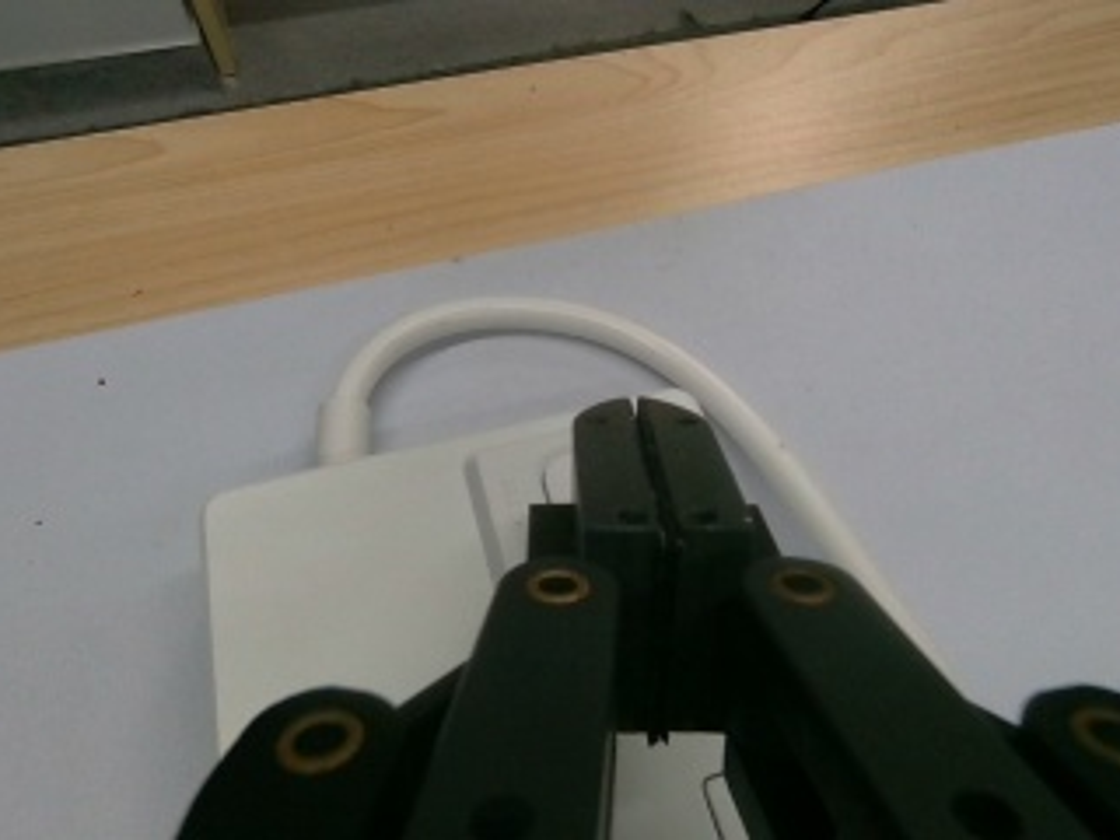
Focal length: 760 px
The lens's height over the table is 14.0 cm.
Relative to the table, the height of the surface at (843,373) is 0.0 cm.
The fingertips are 3.9 cm off the table.
